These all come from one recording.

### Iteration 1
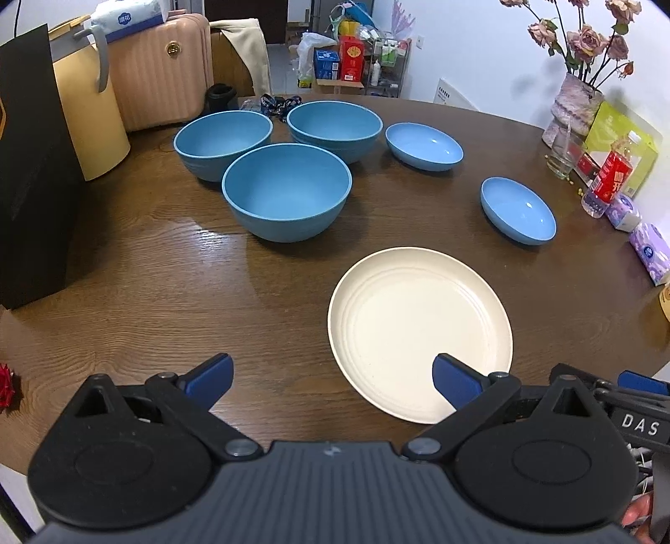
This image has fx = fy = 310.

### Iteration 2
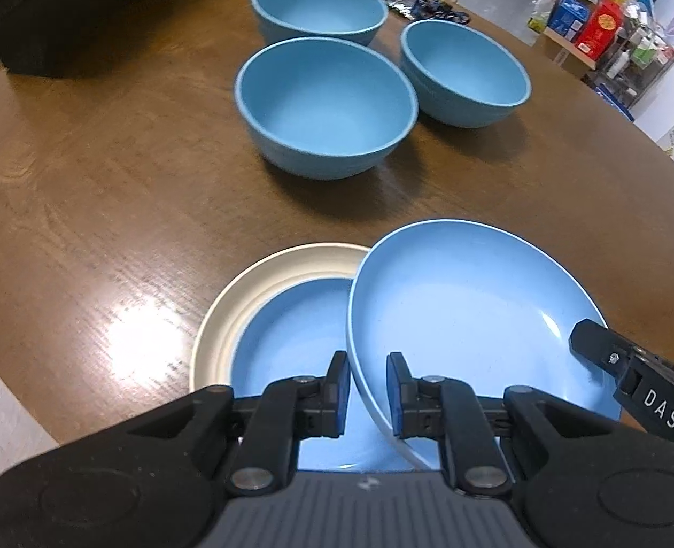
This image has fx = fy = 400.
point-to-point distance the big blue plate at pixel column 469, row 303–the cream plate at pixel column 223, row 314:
16.1 cm
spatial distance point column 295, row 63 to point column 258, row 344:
25.3 cm
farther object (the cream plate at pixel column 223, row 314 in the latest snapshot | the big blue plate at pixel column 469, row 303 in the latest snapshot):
the cream plate
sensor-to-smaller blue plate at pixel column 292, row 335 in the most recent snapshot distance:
27.7 cm
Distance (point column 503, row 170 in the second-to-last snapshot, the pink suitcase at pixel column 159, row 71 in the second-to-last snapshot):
71.7 cm
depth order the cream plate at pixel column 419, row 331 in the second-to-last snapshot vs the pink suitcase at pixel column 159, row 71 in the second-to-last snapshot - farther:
the pink suitcase
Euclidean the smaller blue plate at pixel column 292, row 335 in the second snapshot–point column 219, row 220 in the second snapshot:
11.6 cm
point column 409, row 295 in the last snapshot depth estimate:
19.3 cm
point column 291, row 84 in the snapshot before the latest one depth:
253.4 cm
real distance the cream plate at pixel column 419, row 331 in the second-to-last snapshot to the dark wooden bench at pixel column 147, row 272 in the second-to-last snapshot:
32.7 cm
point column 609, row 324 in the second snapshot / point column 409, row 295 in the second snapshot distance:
29.7 cm
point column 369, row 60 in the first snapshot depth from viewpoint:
172.2 cm
